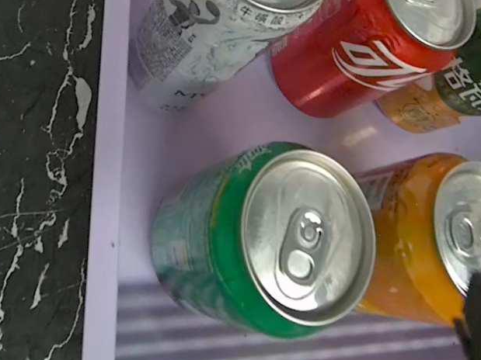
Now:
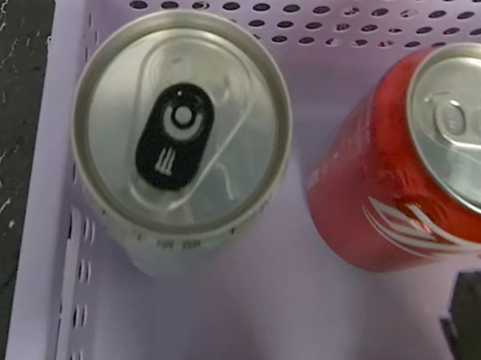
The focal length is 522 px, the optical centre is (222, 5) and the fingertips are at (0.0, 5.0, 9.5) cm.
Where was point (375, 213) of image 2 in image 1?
[343, 53]
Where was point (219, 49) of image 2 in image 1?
out of view
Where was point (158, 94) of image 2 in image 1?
out of view
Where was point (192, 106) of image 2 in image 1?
out of view
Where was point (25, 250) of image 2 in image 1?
[105, 56]
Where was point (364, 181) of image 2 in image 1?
[337, 32]
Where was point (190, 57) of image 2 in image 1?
out of view
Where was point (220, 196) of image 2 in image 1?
out of view
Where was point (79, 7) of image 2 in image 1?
out of view
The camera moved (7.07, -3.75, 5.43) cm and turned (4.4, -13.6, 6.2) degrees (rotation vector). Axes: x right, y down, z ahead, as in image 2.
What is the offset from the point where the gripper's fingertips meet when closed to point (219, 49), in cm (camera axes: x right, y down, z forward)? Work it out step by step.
Match in image 1: out of view, so can't triangulate
Depth by eye ≈ 13.8 cm
Right of the camera = (x - centre x) × depth / focal length = (219 - 222) × 13.8 / 522 = -0.1 cm
Down from the camera = (y - centre y) × depth / focal length = (49 - 5) × 13.8 / 522 = 1.2 cm
Offset = (right, down, depth) - fingertips = (-0.1, 1.2, 13.8) - (0.0, 5.0, 9.5) = (-0.1, -3.8, 4.3) cm
Would the fingertips close on that exact spot? no
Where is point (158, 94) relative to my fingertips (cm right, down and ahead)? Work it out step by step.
Match in image 1: out of view, so can't triangulate
Depth by eye ≈ 13.1 cm
Right of the camera = (x - centre x) × depth / focal length = (158 - 222) × 13.1 / 522 = -1.6 cm
Down from the camera = (y - centre y) × depth / focal length = (94 - 5) × 13.1 / 522 = 2.2 cm
Offset = (right, down, depth) - fingertips = (-1.6, 2.2, 13.1) - (0.0, 5.0, 9.5) = (-1.6, -2.8, 3.6) cm
Would the fingertips close on that exact spot? no
